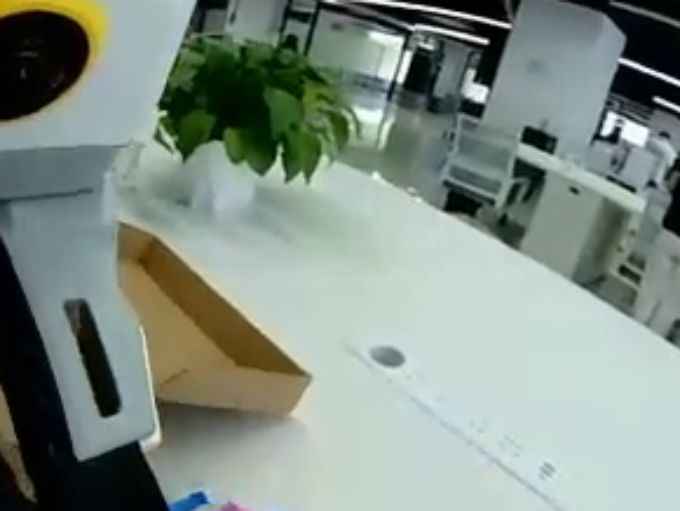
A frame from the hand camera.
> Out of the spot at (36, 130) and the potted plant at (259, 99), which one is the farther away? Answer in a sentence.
Measured from the camera, the farther of the spot at (36, 130) and the potted plant at (259, 99) is the potted plant at (259, 99).
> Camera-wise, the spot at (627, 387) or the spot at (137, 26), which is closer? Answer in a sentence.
Comparing how far the spot at (627, 387) and the spot at (137, 26) are from the camera, the nearer is the spot at (137, 26).
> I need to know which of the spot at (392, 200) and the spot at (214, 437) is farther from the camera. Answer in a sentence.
For the spot at (392, 200) versus the spot at (214, 437), the deeper object is the spot at (392, 200).
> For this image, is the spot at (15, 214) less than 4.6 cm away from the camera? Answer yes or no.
No
